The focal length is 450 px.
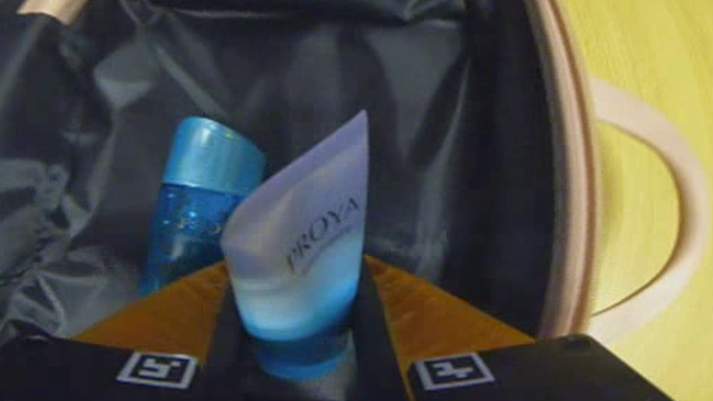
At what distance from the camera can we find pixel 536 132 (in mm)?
146

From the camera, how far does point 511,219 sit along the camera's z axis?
156 millimetres

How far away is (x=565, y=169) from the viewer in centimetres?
13.0

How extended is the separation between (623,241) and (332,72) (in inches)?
7.04

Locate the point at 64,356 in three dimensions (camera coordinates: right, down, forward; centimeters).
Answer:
(-5.4, 3.9, 6.6)

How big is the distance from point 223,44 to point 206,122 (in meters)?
0.062

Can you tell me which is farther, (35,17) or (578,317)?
(35,17)

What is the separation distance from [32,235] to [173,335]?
14.8 centimetres

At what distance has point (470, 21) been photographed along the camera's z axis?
0.617 feet

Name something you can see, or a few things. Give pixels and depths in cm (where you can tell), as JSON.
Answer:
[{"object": "open suitcase", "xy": [569, 147], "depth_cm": 12.9}, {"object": "skincare tube", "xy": [301, 242]}, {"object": "blue bottle", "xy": [198, 202], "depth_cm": 16.8}]

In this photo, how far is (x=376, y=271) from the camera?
137 millimetres

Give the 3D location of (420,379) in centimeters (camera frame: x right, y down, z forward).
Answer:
(1.3, 4.0, 7.7)

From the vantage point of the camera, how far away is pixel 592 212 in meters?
0.124

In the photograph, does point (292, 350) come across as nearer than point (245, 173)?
Yes

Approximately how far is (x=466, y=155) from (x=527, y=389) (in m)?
0.137

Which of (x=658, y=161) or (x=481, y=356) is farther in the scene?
(x=658, y=161)

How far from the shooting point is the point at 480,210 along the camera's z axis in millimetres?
177

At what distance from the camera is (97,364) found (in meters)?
0.067
